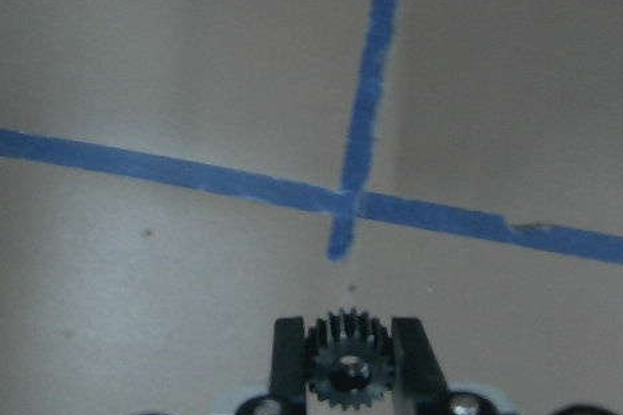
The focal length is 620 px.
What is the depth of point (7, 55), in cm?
22.0
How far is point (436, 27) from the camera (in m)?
0.211
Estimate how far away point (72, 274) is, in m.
0.232
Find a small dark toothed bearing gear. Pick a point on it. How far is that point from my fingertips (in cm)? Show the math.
Where the fingertips would meet: at (347, 356), depth ≈ 16.0 cm
Small dark toothed bearing gear: at (350, 360), depth ≈ 14.7 cm
Ahead = object depth - fingertip depth = 14.7 - 16.0 = -1.3 cm
Right of the fingertips ≈ 0.0 cm
Down from the fingertips ≈ -0.4 cm
Distance = √(ahead² + right² + down²) = √((-1.3)² + 0.0² + (-0.4)²) = 1.4 cm
